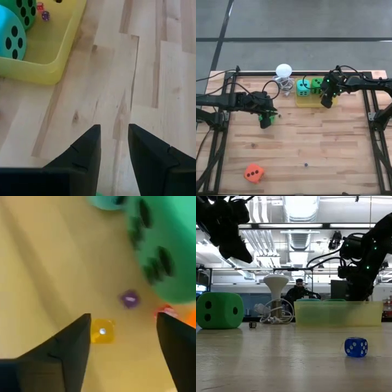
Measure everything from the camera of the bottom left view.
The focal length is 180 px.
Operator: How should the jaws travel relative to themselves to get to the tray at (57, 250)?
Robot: 2.4 inches to the left; 1.4 inches up; 2.8 inches forward
